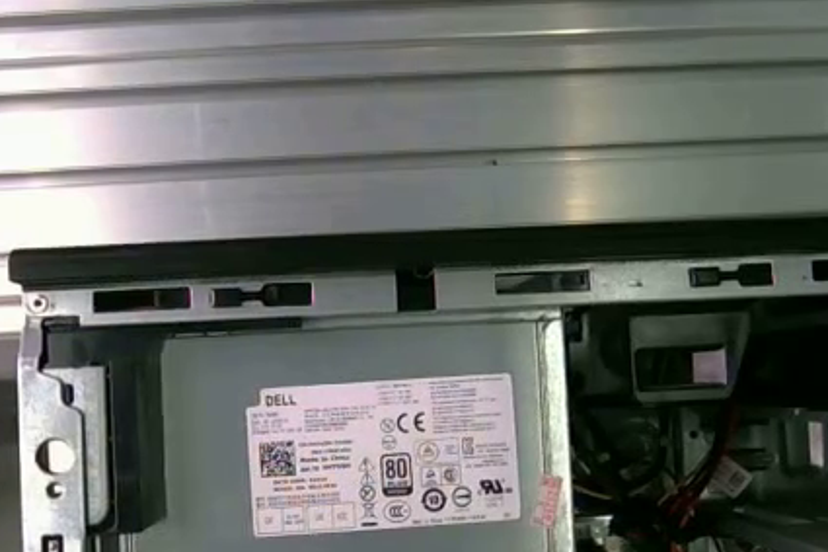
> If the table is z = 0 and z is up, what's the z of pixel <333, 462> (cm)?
15.5
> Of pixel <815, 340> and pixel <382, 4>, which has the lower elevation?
pixel <382, 4>
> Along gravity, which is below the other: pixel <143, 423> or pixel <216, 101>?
pixel <216, 101>
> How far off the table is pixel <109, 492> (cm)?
16.7
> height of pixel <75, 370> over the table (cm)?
16.8
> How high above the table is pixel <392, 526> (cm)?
15.4
